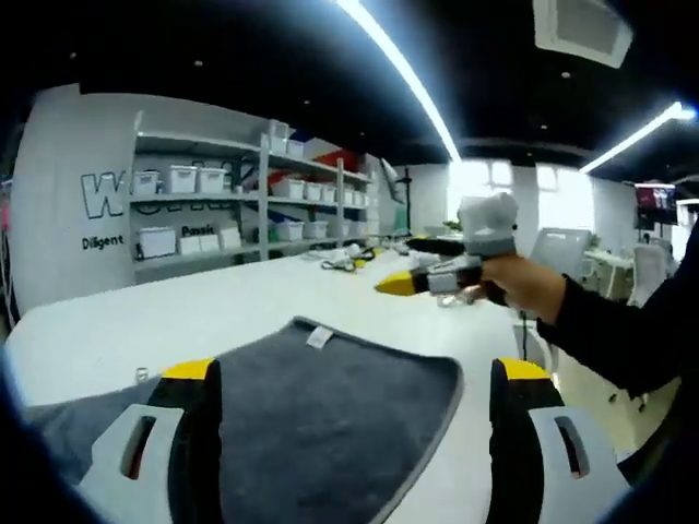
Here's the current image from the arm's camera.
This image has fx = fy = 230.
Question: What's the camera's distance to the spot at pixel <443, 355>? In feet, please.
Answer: About 1.2 feet

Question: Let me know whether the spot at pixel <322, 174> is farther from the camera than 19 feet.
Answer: No

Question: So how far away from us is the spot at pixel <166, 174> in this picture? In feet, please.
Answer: About 5.2 feet

